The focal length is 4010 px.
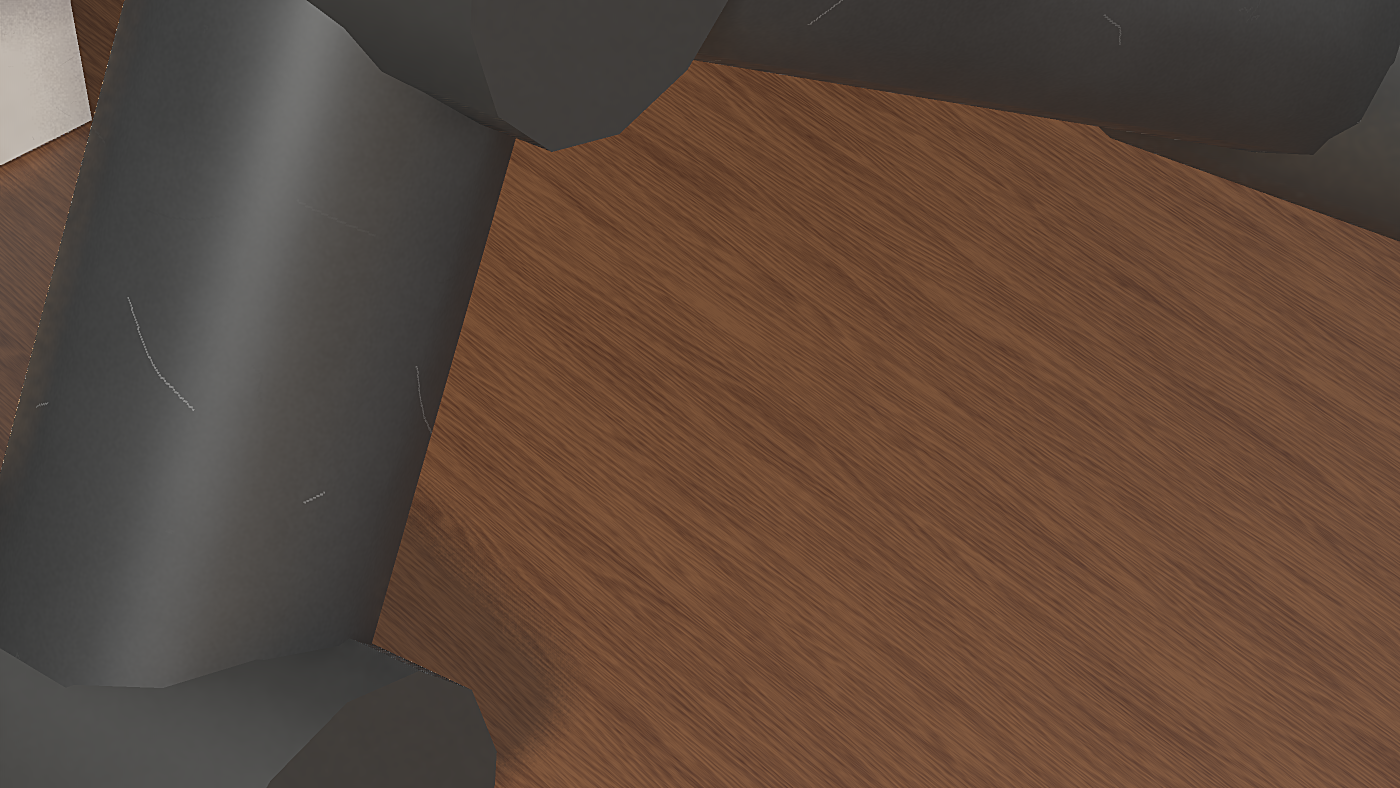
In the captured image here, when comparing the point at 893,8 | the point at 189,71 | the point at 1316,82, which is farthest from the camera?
the point at 1316,82

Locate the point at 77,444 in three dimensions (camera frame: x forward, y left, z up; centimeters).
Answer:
(56.0, 8.7, -0.7)

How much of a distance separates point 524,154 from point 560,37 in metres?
1.94

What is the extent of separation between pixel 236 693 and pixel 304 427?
0.04 m

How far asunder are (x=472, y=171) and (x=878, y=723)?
5.130 ft

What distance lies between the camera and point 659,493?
88.40 inches

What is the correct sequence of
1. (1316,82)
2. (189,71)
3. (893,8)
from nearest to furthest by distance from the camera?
(189,71) < (893,8) < (1316,82)

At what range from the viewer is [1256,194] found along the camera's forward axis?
2.42 metres

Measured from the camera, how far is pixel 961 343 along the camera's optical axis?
2330 mm

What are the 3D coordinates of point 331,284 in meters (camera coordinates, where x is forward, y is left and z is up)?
(0.552, 0.051, 0.015)

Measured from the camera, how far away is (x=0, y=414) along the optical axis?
2.32 metres

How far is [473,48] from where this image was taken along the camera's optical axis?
526 millimetres

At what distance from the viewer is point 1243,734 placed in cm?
208.8

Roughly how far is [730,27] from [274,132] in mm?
82

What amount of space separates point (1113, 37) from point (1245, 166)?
0.292 ft

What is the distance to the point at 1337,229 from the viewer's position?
239.3 centimetres

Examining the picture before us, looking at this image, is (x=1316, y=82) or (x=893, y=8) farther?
(x=1316, y=82)

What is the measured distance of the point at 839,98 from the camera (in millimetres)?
2510

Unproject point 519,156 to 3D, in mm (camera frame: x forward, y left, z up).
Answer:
(2480, 112, 147)

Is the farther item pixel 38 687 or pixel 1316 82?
pixel 1316 82

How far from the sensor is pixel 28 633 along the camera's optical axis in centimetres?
56.6

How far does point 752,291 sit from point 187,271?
1.83 meters
